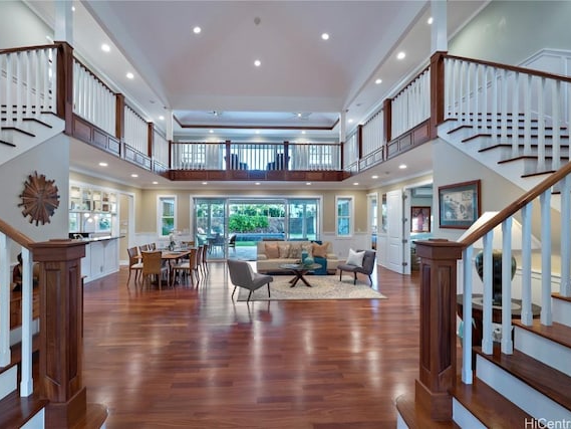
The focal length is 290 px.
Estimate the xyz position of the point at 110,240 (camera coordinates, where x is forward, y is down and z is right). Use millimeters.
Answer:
(7754, 690, -4633)

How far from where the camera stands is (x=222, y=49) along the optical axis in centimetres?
723

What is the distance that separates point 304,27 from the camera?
6662mm

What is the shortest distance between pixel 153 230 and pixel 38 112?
683 cm

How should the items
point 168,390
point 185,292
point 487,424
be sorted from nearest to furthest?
point 487,424, point 168,390, point 185,292

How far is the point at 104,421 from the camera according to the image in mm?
1863

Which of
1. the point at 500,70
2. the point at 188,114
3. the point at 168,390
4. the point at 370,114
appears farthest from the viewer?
the point at 188,114

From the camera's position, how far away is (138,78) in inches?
256

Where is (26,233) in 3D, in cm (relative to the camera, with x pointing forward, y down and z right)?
(326, 21, -289)

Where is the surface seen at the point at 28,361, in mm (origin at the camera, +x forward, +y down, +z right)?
(1702, 852, -1495)

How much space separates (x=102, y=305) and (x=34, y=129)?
115 inches

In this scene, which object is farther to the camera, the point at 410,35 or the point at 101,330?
the point at 410,35

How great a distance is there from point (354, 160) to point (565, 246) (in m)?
6.00

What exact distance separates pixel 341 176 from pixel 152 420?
22.8 ft

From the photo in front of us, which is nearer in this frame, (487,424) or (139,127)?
(487,424)

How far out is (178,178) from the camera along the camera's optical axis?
8.02m

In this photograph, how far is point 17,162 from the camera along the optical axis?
3.09 m

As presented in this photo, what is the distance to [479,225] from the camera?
2130 millimetres

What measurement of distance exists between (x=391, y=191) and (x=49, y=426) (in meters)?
8.13

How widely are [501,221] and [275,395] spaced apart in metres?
2.08

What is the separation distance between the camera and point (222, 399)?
233 cm

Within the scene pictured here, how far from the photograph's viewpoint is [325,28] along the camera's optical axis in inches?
257

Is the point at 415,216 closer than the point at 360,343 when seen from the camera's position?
No
